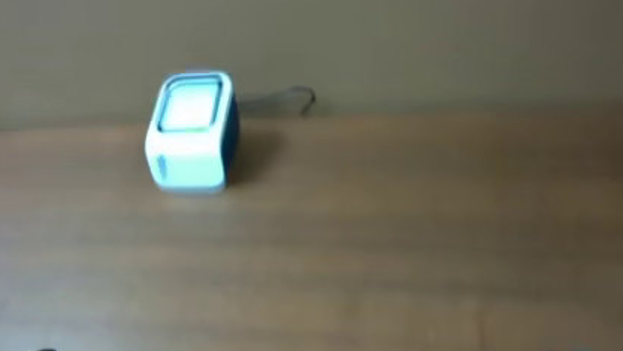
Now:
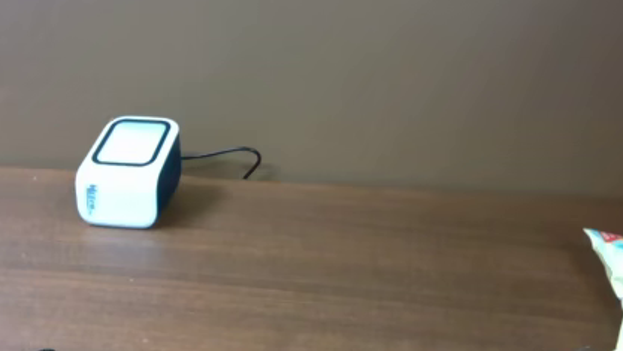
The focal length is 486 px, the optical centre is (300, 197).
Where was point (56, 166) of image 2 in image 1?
[123, 121]
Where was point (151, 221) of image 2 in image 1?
[219, 186]
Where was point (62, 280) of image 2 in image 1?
[152, 251]
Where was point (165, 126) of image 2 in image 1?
[218, 84]
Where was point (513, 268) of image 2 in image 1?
[577, 204]
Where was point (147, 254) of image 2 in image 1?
[220, 218]
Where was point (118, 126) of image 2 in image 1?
[175, 87]
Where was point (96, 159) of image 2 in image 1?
[160, 127]
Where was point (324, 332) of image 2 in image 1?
[389, 291]
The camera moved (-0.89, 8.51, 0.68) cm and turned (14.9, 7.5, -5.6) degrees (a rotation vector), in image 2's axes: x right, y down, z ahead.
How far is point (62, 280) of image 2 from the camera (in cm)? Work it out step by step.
Same point in image 1: (152, 251)
Lens distortion: small
With the camera's turn undone = (152, 251) rotated by (-14.9, -7.5, 5.6) degrees = (55, 372)
Parallax in y = 372 − 280 = 92 px
Pixels from centre = 372 − 197 = 175 px
Depth = (focal length × move down − pixels from centre × move ahead) / parallax = (486 × 8.51 − 175 × 0.68) / 92 = (4135.86 − 119) / 92 = 4016.86 / 92 = 43.7 cm
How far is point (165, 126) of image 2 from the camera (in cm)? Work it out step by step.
Same point in image 1: (218, 84)
Lens distortion: small
With the camera's turn undone = (218, 84) rotated by (-14.9, -7.5, 5.6) degrees = (159, 200)
Parallax in y = 200 − 126 = 74 px
Pixels from centre = 200 − 197 = 3 px
Depth = (focal length × move down − pixels from centre × move ahead) / parallax = (486 × 8.51 − 3 × 0.68) / 74 = (4135.86 − 2.04) / 74 = 4133.82 / 74 = 55.9 cm
